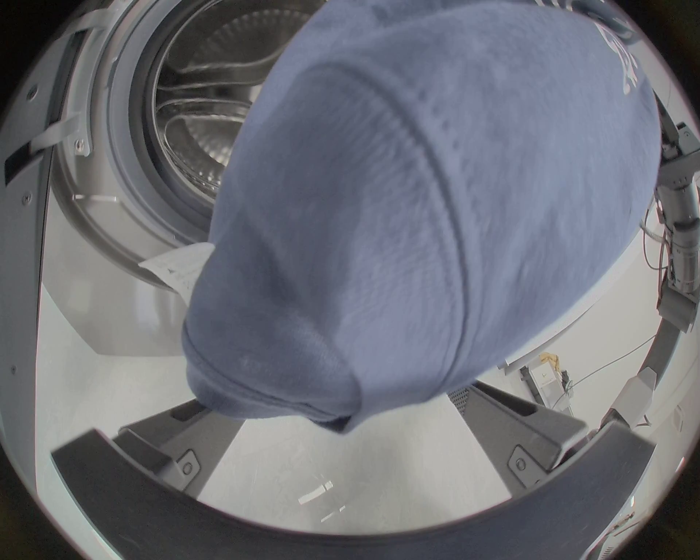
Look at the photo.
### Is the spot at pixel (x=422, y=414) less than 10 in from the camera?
no

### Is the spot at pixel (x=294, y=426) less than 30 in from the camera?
yes

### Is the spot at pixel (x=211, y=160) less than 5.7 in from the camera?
no

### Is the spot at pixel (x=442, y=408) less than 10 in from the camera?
no

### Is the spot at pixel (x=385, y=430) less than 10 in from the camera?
no

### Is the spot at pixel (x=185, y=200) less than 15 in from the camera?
yes

